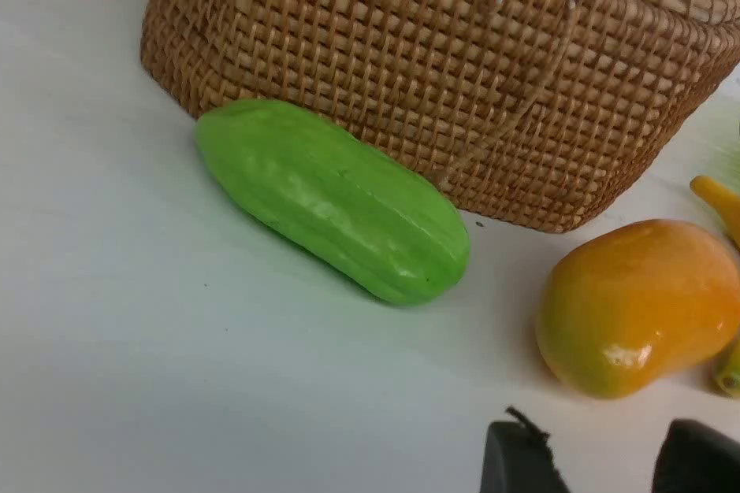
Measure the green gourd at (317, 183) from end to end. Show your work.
True span ≈ 12.3 cm
Opposite edges: (208, 112), (460, 276)
Apparent span = √((460 − 208)² + (276 − 112)²) = 301 px
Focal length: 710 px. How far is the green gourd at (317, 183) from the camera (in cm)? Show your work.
Depth = focal length × true span / apparent span = 710 × 12.3 / 301 = 29.0 cm
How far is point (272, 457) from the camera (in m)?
0.227
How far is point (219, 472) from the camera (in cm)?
21.6
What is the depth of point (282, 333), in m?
0.265
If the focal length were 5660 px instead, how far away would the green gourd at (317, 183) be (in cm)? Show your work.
Depth = focal length × true span / apparent span = 5660 × 12.3 / 301 = 231.3 cm
